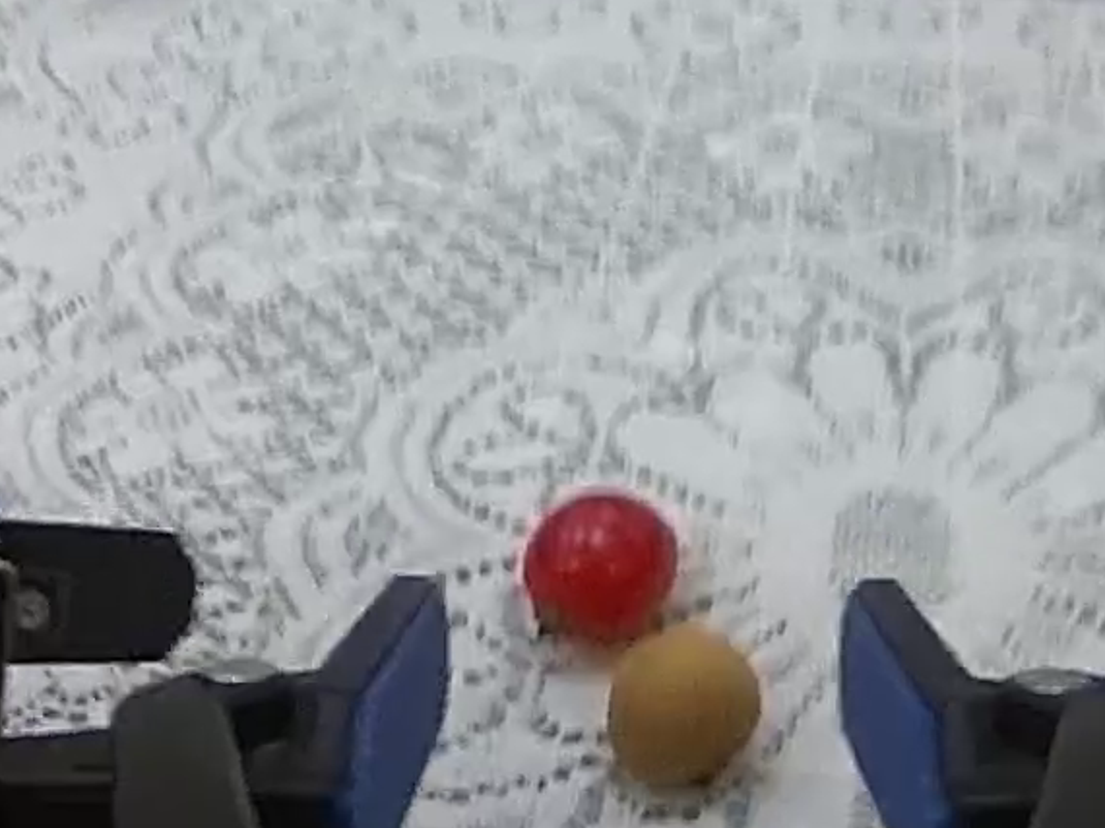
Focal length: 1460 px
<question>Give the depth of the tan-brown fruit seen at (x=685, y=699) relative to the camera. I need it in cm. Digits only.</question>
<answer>23.8</answer>
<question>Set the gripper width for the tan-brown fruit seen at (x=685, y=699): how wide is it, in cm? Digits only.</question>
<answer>2.9</answer>
